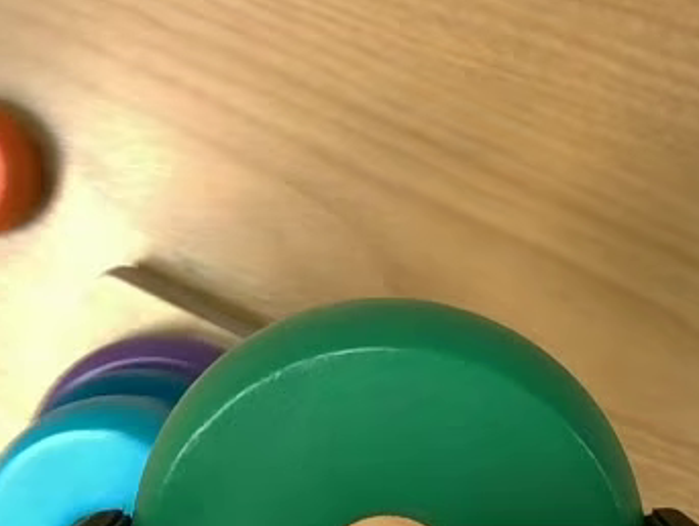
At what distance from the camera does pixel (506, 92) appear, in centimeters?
About 23.7 cm
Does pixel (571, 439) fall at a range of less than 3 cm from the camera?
No
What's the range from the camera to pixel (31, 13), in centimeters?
About 24.6 cm
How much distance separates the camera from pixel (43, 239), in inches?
About 10.1 in
